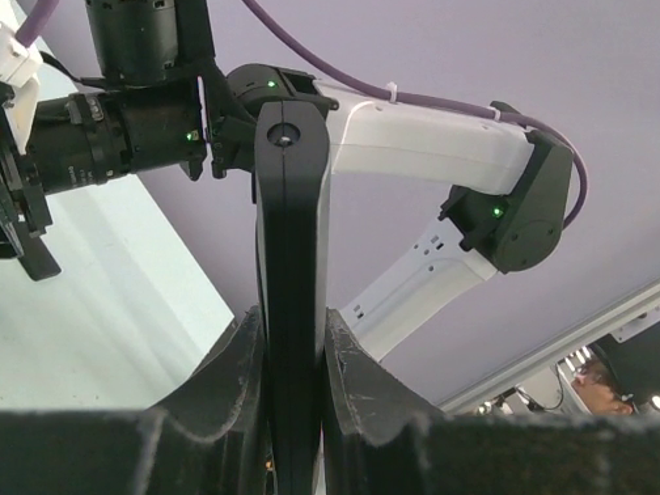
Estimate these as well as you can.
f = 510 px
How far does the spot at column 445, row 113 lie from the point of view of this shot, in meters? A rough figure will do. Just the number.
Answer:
0.40
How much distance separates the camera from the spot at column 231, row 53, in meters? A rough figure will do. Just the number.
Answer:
0.80
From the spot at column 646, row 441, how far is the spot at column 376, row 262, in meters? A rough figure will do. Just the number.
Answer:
0.81
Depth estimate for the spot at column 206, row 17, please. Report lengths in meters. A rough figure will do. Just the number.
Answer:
0.30
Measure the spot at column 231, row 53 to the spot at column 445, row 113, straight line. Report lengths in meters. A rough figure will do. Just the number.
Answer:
0.51
